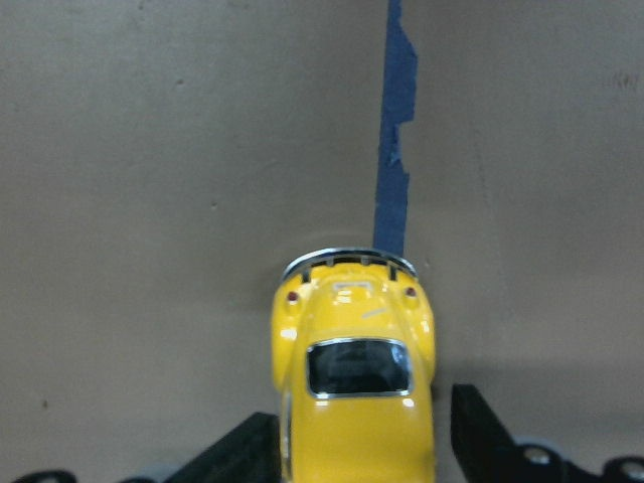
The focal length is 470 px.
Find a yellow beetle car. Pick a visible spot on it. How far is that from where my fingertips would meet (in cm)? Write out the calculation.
Where the fingertips would meet: pixel (358, 410), depth ≈ 16.0 cm
Yellow beetle car: pixel (354, 357), depth ≈ 11.4 cm
Forward = object depth − fingertip depth = 11.4 − 16.0 = -4.6 cm
Right of the fingertips ≈ -0.4 cm
Down from the fingertips ≈ -2.9 cm
Straight-line distance = √(forward² + right² + down²) = √((-4.6)² + (-0.4)² + (-2.9)²) = 5.5 cm
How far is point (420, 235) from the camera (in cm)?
14.9
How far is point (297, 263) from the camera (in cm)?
14.8
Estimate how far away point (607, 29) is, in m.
0.143
